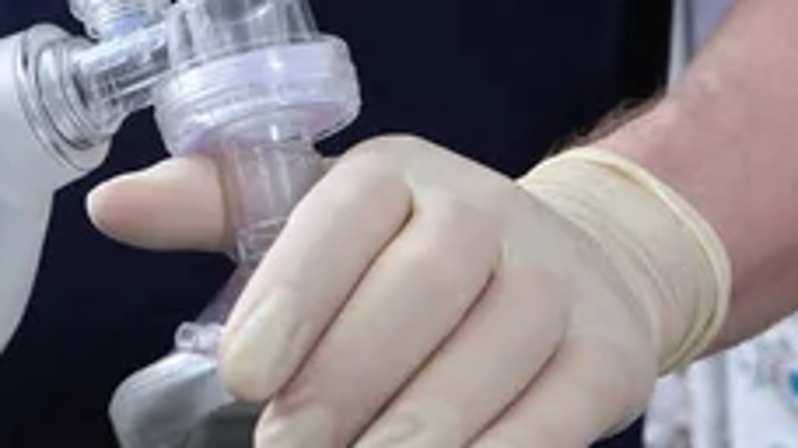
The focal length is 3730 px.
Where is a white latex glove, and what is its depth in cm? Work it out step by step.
Location: (446, 313)
Edges: (96, 222), (719, 313)
Size in pixels = √((719 - 96)² + (313 - 222)²) = 630 px
Physical size ≈ 18.3 cm
Depth = focal length · physical size / size in pixels = 3730 · 18.3 / 630 = 108.3 cm
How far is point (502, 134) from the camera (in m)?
1.458
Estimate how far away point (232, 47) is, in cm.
107.9
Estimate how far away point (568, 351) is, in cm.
111.0
